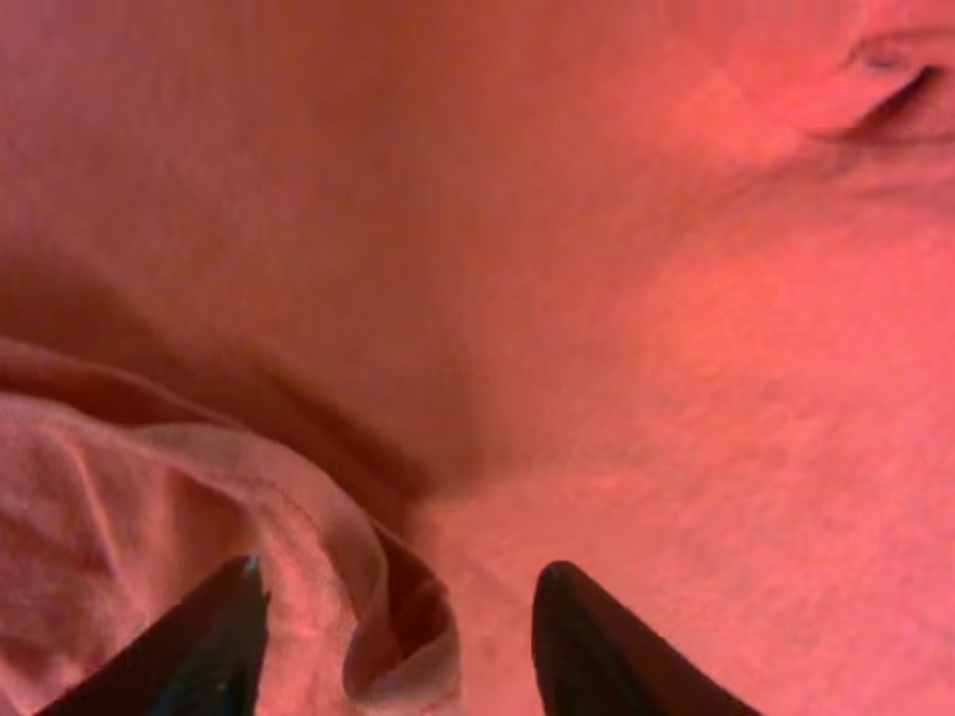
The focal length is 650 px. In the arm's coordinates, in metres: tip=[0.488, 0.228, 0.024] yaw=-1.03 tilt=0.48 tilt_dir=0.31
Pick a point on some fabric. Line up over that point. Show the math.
Fabric: at (424, 297)
Where the gripper would land: (382, 551)
Offset right in the image ≈ 0.008 m
Offset up in the image ≈ 0.046 m
Image right, in the arm's axes = (cos(yaw), sin(yaw)) = (cos(-1.03), sin(-1.03)) = (0.515, -0.857)
Image up, in the arm's axes = (-sin(yaw), cos(yaw)) = (0.857, 0.515)
Move = offset right × image right + offset up × image up = 0.008 × (0.515, -0.857) + 0.046 × (0.857, 0.515) = (0.044, 0.017) m
Target = tip + move = (0.488, 0.228) + (0.044, 0.017) = (0.532, 0.245) m
Length of the move = √(0.044² + 0.017²) = 0.047 m
Lined up before moving (within 0.02 m)? 0.047 ≥ 0.02, so no
